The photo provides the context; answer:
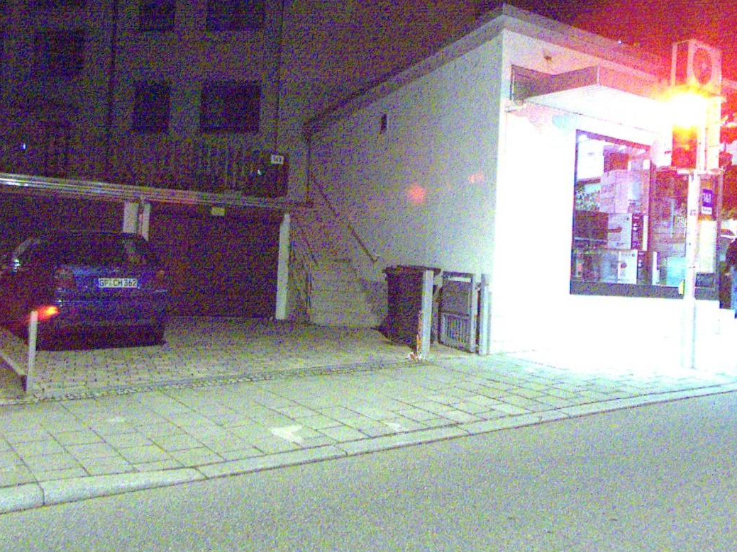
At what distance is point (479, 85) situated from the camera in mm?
9556

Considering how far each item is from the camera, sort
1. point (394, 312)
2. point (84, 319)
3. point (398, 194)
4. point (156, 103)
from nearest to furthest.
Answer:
point (84, 319)
point (394, 312)
point (398, 194)
point (156, 103)

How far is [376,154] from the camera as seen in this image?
500 inches

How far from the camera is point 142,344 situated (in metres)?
8.30

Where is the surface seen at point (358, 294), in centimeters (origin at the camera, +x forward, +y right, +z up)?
(1307, -22, -33)

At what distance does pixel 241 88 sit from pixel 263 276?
275 inches

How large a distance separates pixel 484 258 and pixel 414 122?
9.74 feet

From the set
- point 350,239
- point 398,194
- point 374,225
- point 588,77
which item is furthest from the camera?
point 350,239

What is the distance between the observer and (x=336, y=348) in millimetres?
8691

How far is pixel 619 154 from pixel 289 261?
5923mm

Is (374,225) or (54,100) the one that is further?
(54,100)

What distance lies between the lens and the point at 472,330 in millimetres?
9417

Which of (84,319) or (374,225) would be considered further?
(374,225)

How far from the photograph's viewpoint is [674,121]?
29.6ft

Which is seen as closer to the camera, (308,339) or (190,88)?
(308,339)

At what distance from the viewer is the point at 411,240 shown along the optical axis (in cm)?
1129

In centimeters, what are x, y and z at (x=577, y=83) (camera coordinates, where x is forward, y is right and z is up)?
(867, 245, 221)

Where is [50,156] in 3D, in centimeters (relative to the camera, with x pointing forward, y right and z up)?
(1169, -565, 205)

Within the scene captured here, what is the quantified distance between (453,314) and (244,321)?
340 cm

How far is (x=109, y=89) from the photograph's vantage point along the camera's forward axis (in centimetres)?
1821

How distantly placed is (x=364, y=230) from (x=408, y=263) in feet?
10.3

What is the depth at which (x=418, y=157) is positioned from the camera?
11.2 meters

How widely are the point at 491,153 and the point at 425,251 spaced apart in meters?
2.08
